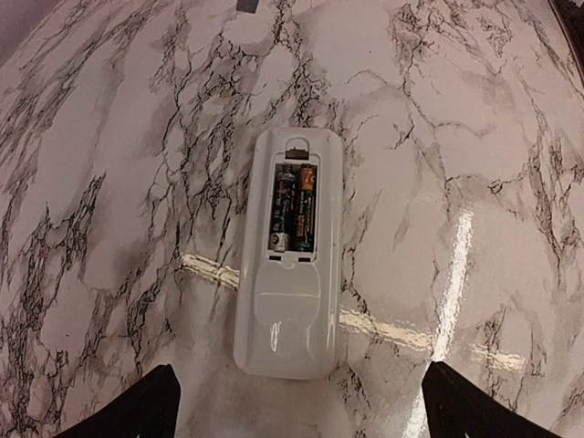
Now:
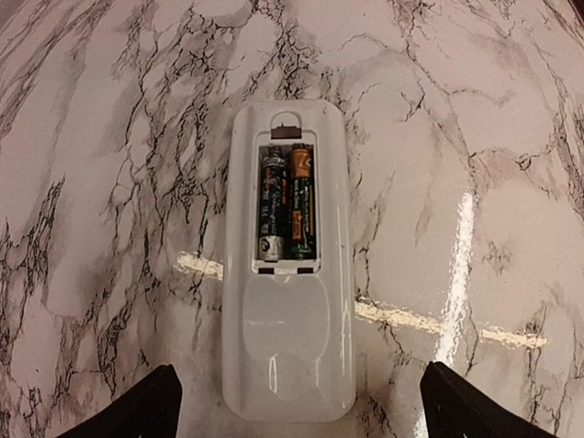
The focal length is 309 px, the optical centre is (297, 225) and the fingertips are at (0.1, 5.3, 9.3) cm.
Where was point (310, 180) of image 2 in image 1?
[313, 192]
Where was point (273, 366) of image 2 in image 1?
[275, 331]
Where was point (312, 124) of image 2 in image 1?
[317, 149]
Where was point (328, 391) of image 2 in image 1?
[315, 352]
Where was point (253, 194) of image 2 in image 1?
[268, 200]
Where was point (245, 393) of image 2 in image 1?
[251, 351]
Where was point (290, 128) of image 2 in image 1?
[300, 151]
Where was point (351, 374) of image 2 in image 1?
[334, 345]
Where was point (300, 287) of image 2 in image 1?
[300, 272]
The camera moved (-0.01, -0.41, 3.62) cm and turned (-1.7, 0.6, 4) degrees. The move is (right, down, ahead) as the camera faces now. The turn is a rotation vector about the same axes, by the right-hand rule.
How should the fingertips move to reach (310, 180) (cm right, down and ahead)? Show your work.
Match in image 1: (313, 192)
Lens distortion: small
With the camera's turn undone = (313, 192) rotated by (1.7, -0.6, -4) degrees = (307, 182)
Parallax in x = 307 - 310 = -3 px, too small to triangulate
Depth by eye ≈ 11.6 cm
Right of the camera = (x - centre x) × depth / focal length = (310 - 297) × 11.6 / 309 = 0.5 cm
Down from the camera = (y - centre y) × depth / focal length = (180 - 225) × 11.6 / 309 = -1.7 cm
Offset = (right, down, depth) - fingertips = (0.5, -1.7, 11.6) - (0.1, 5.3, 9.3) = (0.4, -7.0, 2.3) cm
Between the fingers? no
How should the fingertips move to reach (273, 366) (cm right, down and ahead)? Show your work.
Match in image 1: (275, 331)
Lens distortion: too large to triangulate
Depth by eye ≈ 9.6 cm
Right of the camera ≈ -0.8 cm
Down from the camera ≈ 4.7 cm
Offset = (right, down, depth) - fingertips = (-0.8, 4.7, 9.6) - (0.1, 5.3, 9.3) = (-0.9, -0.6, 0.3) cm
Between the fingers? yes
